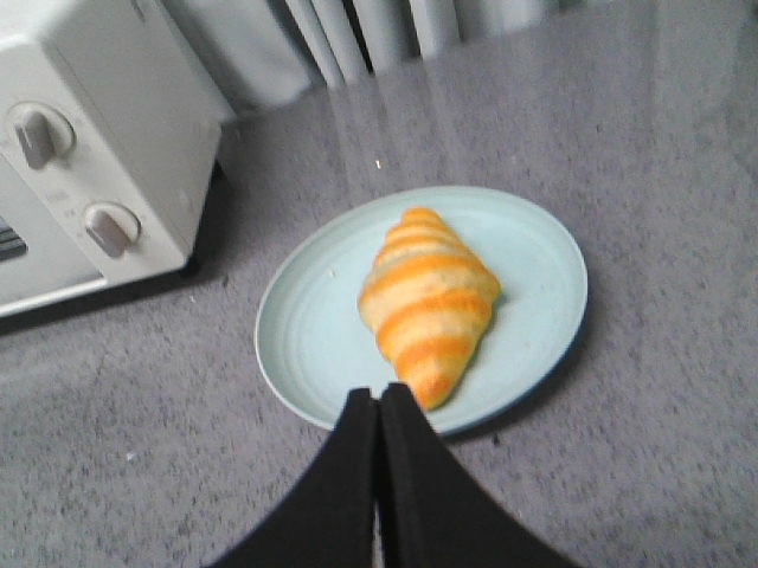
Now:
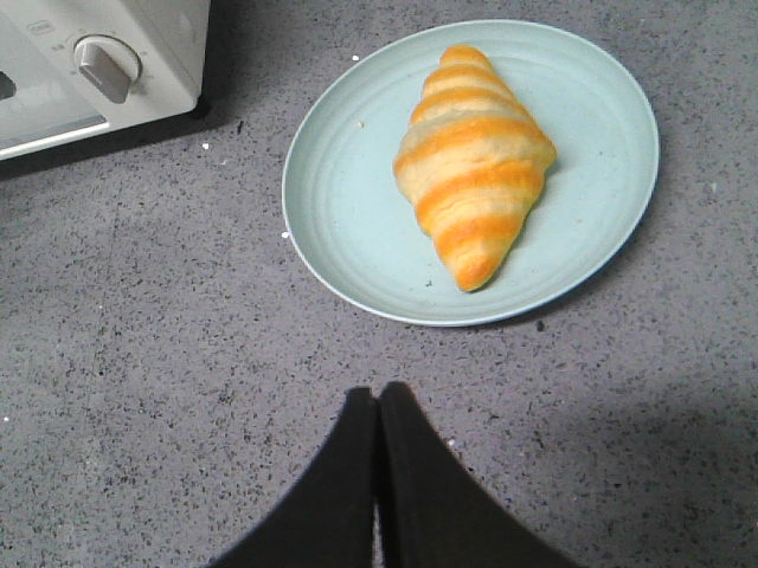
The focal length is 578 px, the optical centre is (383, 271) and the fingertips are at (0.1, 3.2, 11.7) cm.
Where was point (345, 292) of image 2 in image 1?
[309, 416]
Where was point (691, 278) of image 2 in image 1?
[632, 390]
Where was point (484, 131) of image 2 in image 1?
[432, 265]
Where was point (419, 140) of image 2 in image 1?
[378, 276]
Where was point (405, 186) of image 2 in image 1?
[367, 317]
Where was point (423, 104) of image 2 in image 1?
[383, 249]
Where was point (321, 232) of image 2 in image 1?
[291, 364]
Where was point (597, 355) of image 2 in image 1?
[551, 465]
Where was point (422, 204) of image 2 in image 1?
[381, 330]
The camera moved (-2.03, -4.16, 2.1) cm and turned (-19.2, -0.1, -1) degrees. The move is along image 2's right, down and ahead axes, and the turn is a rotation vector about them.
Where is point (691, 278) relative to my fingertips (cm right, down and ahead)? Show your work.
Same point in image 1: (632, 390)
Lens distortion: small
With the camera's turn undone = (632, 390) rotated by (19.2, 0.1, 1) degrees = (630, 199)
Shift in y = 199 - 278 = -79 px
Pixels from centre = 199 - 271 = -72 px
Depth = (focal length * move down - pixels from centre * move ahead) / shift = (578 * (-4.16) - (-72) * 2.1) / (-79) = (-2404.48 - (-151.2)) / (-79) = -2253.28 / (-79) = 28.5 cm
Right of the camera ~ 15.0 cm
Down from the camera ~ 0.3 cm
Offset = (right, down, depth) - fingertips = (15.0, 0.3, 28.5) - (0.1, 3.2, 11.7) = (14.9, -2.9, 16.8) cm
If I closed now, would that point be between the fingertips? no
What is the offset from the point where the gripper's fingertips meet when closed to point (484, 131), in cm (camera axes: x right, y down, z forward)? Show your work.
Same point in image 1: (432, 265)
Lens distortion: small
With the camera's turn undone = (432, 265) rotated by (19.2, 0.1, 1) degrees = (438, 64)
Shift in y = 64 - 131 = -67 px
Pixels from centre = 64 - 271 = -207 px
Depth = (focal length * move down - pixels from centre * move ahead) / shift = (578 * (-4.16) - (-207) * 2.1) / (-67) = (-2404.48 - (-434.7)) / (-67) = -1969.78 / (-67) = 29.4 cm
Right of the camera = (x - centre x) * depth / focal length = (484 - 383) * 29.4 / 578 = 5.1 cm
Down from the camera = (y - centre y) * depth / focal length = (131 - 271) * 29.4 / 578 = -7.1 cm
Offset = (right, down, depth) - fingertips = (5.1, -7.1, 29.4) - (0.1, 3.2, 11.7) = (5.0, -10.3, 17.7) cm
If I closed now, would that point be between the fingertips? no
